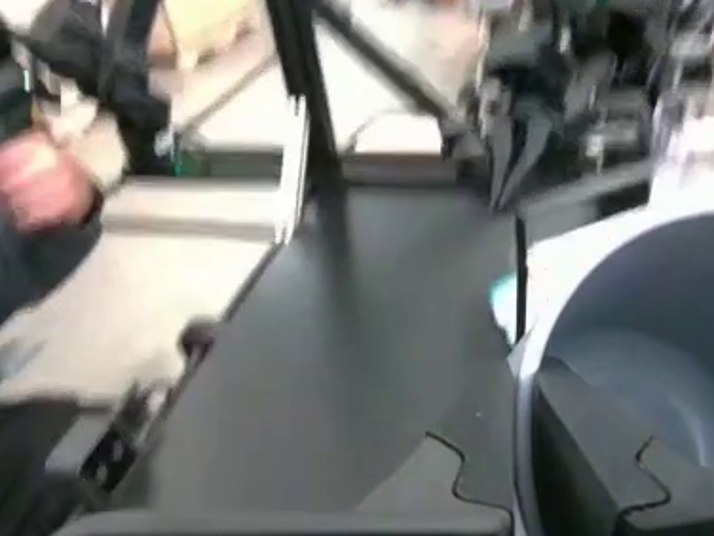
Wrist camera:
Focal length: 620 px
1. Where along the depth axis is pixel (145, 227), counting from the camera, in cm? Tell me briefly.
266.5 centimetres from the camera.
2. How far is it from pixel (145, 227) over to pixel (50, 472), in cm? Tell me briefly.
That's roughly 234.4 centimetres.
3. Which one's further back, pixel (95, 286) or pixel (690, 327)? Tell me briefly.
The more distant is pixel (95, 286).
